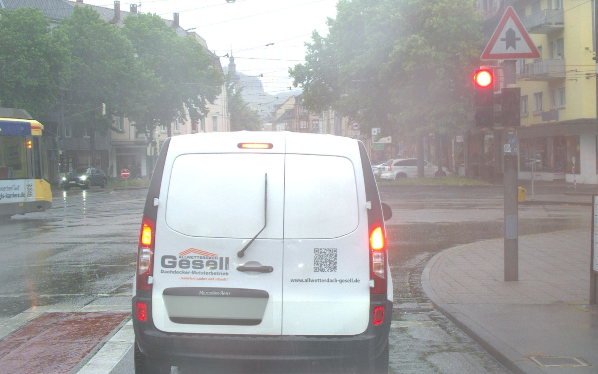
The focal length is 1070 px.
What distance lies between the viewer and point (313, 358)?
681 centimetres

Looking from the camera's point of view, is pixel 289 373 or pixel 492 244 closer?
pixel 289 373

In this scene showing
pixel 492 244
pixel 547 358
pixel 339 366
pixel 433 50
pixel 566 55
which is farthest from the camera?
pixel 433 50

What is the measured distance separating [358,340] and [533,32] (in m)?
8.91

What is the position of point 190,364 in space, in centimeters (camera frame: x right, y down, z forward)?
(-68, 114, 680)

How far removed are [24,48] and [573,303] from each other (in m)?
69.5

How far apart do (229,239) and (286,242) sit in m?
0.37

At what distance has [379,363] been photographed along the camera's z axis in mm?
6725

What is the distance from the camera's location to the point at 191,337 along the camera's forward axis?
6.86 metres

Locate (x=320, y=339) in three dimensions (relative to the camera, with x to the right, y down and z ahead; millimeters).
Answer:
(146, 990, 6806)

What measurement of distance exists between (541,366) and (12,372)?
3.93 metres

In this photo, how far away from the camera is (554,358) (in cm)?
849

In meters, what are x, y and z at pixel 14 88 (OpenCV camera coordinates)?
(-20.38, -6.78, 77.08)

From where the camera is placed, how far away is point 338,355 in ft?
22.2

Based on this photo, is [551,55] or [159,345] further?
[551,55]

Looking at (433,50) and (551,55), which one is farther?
(433,50)

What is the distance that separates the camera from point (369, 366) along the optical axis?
22.4 ft

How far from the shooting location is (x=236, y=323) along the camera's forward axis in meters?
6.84

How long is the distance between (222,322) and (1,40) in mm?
73080

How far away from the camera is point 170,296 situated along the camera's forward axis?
6.86 metres

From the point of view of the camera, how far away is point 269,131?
689 centimetres

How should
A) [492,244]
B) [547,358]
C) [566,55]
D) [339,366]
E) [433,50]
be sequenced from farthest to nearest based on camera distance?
[433,50] > [492,244] > [566,55] > [547,358] > [339,366]

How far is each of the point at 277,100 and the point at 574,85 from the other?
230 inches
